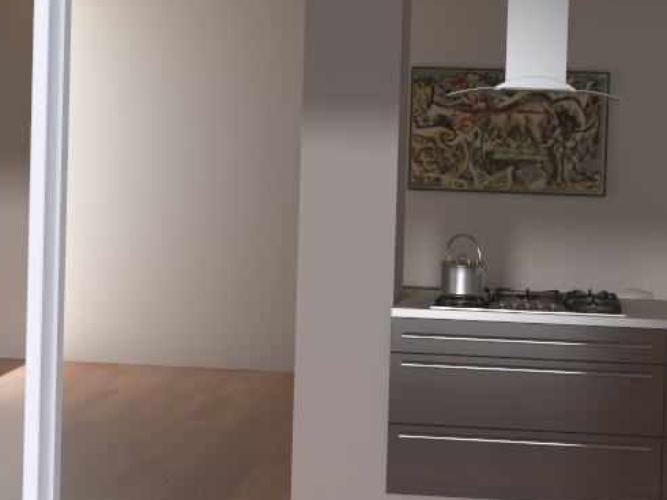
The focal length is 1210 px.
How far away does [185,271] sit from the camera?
814 centimetres

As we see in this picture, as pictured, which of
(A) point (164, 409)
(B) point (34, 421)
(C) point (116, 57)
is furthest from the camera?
(C) point (116, 57)

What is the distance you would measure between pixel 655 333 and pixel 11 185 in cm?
498

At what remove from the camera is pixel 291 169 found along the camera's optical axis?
26.1 ft

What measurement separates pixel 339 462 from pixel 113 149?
375cm

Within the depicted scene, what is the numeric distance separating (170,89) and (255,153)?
27.8 inches

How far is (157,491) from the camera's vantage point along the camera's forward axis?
18.0 ft

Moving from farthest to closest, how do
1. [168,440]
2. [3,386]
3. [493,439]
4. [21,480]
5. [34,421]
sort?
[3,386] → [168,440] → [21,480] → [493,439] → [34,421]

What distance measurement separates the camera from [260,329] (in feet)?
26.6

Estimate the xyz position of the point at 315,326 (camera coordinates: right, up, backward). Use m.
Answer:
(-0.07, -0.31, -5.02)

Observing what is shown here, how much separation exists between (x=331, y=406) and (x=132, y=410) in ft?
7.29

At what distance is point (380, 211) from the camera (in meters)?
4.94

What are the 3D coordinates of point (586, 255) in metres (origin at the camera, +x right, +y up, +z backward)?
(1.63, -0.04, -7.72)

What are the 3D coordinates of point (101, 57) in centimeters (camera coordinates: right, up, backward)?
(-154, 128, -809)

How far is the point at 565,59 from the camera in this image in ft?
15.9

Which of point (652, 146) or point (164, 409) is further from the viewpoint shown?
point (652, 146)

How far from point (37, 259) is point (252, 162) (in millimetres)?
6465

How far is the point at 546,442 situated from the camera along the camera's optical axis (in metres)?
4.82

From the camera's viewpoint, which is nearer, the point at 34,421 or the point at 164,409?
the point at 34,421

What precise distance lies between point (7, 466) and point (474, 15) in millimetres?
3942

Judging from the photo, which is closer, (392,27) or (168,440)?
(392,27)

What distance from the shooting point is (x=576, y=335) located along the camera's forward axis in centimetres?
479

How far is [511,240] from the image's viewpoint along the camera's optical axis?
7.79 metres
